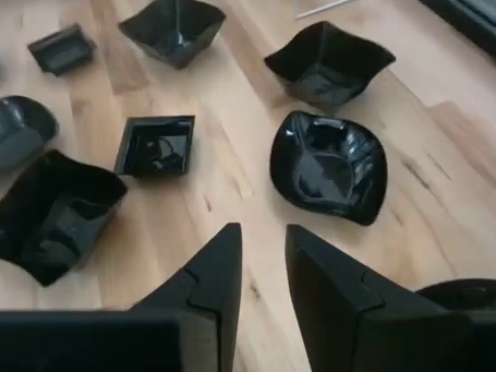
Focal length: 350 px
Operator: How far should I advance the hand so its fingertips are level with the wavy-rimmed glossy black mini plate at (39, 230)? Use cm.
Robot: 14 centimeters forward.
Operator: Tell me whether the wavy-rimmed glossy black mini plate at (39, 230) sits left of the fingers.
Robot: Yes.
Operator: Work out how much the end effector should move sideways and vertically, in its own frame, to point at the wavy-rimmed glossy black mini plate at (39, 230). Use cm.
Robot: 16 centimeters left, then 8 centimeters down.
